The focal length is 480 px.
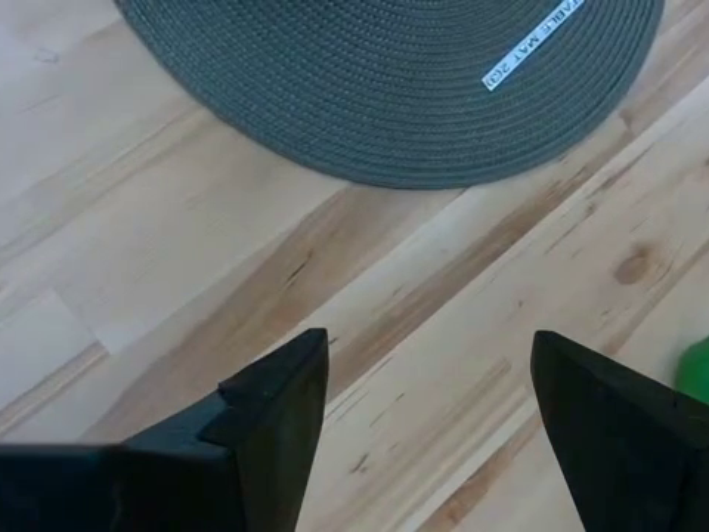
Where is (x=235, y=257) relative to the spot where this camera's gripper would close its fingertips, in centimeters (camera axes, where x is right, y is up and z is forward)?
(-8.1, 2.4, 14.8)

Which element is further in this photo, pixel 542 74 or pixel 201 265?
pixel 542 74

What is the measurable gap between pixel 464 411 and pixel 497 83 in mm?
199

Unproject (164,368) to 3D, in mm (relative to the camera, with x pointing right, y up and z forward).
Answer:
(-94, -51, 247)

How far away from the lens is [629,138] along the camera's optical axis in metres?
0.303

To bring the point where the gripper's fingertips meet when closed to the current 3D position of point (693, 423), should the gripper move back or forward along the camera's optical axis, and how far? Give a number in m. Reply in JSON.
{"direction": "back", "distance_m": 0.048}

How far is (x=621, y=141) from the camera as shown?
30.1 centimetres

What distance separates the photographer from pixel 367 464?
262 mm

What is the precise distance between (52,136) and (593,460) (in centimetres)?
26.7

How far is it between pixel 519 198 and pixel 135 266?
8.55 inches

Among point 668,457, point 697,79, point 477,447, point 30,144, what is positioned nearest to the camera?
point 668,457

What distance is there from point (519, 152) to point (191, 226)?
0.194m

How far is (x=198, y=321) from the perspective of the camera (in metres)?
0.251

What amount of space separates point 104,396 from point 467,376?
0.190 meters

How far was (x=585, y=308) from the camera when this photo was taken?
0.291m

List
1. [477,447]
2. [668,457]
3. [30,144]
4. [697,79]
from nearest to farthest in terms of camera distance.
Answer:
[668,457]
[30,144]
[477,447]
[697,79]

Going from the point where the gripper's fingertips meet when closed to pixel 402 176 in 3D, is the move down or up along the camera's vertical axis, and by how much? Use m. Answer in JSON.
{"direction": "up", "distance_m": 0.071}

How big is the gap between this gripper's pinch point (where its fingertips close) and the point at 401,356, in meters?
0.163

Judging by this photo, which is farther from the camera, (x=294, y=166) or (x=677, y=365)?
(x=677, y=365)

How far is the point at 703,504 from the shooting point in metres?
0.053

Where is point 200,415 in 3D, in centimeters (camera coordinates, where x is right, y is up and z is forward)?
(-2.1, -2.1, 6.8)

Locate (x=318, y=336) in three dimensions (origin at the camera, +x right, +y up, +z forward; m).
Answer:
(-0.007, -0.015, 0.103)

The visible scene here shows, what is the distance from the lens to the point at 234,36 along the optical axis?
0.261 metres

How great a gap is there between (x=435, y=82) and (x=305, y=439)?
9.62 inches

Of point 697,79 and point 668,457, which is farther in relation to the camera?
point 697,79

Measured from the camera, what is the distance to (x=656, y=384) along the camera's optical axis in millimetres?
72

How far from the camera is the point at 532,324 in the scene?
284mm
